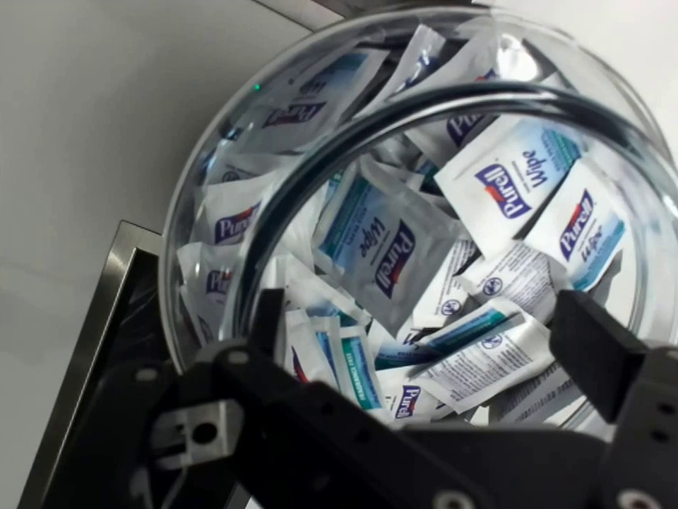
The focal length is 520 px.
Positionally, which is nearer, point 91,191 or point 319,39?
point 319,39

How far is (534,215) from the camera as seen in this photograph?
0.212 metres

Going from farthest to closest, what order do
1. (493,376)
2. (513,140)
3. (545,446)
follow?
(493,376) → (513,140) → (545,446)

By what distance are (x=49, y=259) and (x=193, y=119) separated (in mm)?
153

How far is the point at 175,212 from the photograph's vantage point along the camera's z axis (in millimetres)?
212

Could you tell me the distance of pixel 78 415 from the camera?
0.423m

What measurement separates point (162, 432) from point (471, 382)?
0.594 ft

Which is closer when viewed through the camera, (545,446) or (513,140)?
(545,446)

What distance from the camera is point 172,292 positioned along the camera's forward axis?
0.208 metres

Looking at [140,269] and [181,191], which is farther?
[140,269]

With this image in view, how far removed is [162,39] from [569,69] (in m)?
0.274

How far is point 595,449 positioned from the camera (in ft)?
0.300

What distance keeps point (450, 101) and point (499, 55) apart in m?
0.074

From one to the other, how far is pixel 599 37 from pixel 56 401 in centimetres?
51.3

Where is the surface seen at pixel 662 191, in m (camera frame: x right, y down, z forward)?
(0.098, -0.019, 0.161)

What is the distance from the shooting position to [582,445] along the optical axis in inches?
3.67

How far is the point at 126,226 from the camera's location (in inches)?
15.15

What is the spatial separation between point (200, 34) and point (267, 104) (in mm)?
190

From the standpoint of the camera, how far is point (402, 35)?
0.683 feet

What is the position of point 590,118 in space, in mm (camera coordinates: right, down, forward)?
(71, -39, 150)

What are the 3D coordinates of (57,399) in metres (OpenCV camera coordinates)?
(-0.231, 0.119, 0.418)

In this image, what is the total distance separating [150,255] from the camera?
15.55 inches

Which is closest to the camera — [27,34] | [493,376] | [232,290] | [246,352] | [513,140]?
[246,352]
